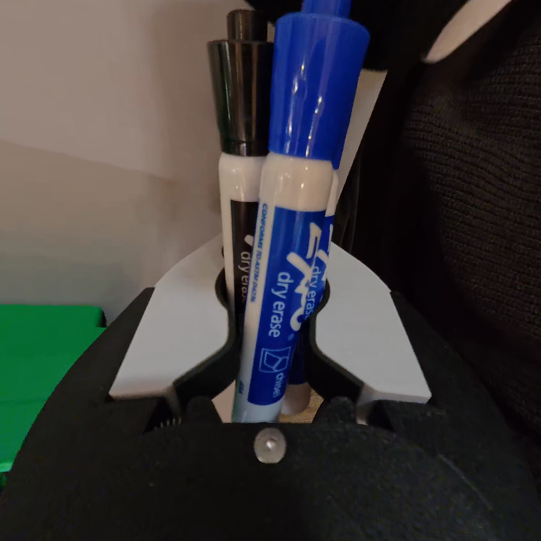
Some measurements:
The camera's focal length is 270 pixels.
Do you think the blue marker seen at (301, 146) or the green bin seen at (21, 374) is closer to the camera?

The blue marker

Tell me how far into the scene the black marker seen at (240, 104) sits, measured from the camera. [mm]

~61 mm

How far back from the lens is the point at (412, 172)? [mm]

~210 mm

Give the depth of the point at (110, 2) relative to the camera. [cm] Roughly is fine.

~11 cm

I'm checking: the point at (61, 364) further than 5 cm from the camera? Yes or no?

Yes

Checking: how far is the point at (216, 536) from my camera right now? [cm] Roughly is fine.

~4 cm

